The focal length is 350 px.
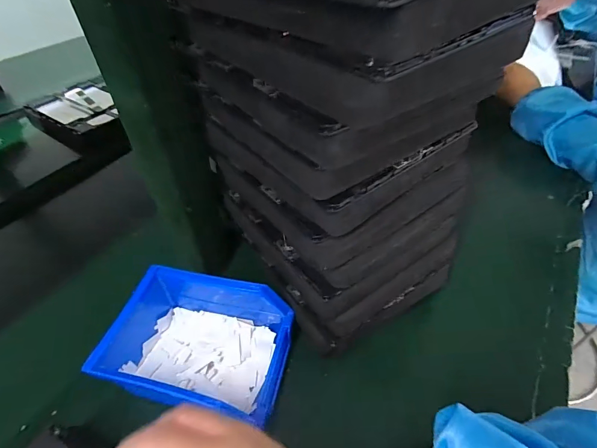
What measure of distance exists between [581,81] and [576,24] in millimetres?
181

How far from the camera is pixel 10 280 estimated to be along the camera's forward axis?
2.005ft

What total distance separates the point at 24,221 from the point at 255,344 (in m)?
0.577

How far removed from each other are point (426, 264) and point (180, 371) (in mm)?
249

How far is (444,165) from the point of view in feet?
0.904

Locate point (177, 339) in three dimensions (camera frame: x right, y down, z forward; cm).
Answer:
(-11.8, 11.3, 34.0)

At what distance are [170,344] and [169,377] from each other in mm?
32

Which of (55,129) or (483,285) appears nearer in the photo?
(483,285)

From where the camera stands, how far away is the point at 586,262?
0.679 m

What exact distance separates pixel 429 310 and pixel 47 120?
30.34 inches

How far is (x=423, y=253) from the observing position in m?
0.316

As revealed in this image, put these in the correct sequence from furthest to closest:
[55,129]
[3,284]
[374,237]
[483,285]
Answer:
[55,129], [3,284], [483,285], [374,237]

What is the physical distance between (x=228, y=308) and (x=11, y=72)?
989 millimetres

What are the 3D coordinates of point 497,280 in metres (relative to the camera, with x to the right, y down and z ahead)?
(0.212, 0.060, 0.371)

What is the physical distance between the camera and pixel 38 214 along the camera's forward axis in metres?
0.669

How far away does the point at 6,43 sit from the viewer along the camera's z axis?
89.7cm

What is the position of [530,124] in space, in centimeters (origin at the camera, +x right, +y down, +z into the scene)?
(39.3, -16.9, 58.9)

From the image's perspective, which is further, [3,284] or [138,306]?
[3,284]

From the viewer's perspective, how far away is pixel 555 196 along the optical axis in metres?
0.499

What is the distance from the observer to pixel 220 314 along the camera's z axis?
1.174 feet

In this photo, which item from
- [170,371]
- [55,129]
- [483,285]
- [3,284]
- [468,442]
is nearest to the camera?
[468,442]

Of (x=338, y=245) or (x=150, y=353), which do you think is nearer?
(x=338, y=245)

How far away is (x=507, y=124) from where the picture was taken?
0.636 metres
